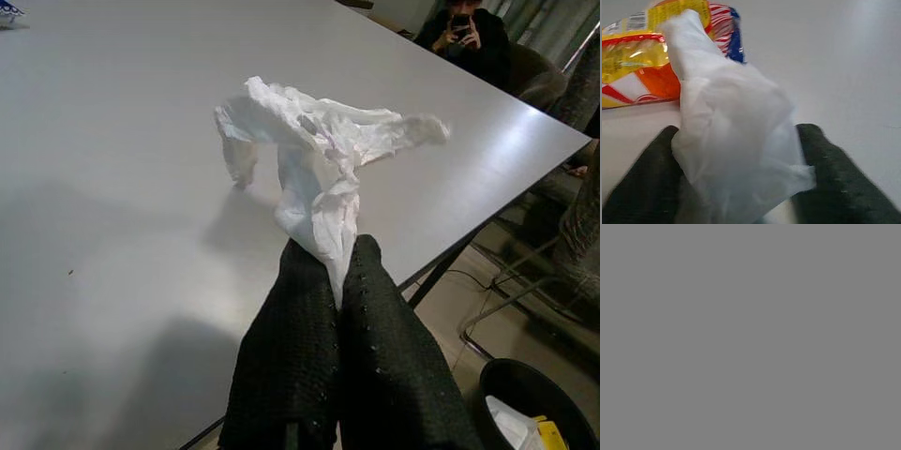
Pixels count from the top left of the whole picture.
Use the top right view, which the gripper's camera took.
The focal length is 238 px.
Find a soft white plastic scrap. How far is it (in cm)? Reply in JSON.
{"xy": [730, 154], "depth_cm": 6.7}
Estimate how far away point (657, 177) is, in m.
0.07
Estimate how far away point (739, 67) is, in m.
0.08
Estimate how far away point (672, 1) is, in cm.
17.6
